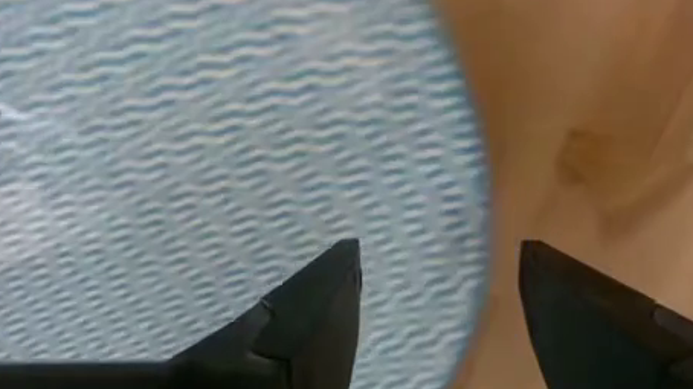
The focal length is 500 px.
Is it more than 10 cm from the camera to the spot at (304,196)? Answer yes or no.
yes
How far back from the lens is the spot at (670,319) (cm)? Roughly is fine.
about 7 cm
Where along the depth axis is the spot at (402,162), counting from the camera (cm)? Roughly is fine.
about 14 cm
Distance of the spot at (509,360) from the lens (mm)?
about 168 mm
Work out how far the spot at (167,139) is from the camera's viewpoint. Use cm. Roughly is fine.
about 14 cm
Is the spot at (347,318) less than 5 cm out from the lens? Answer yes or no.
no
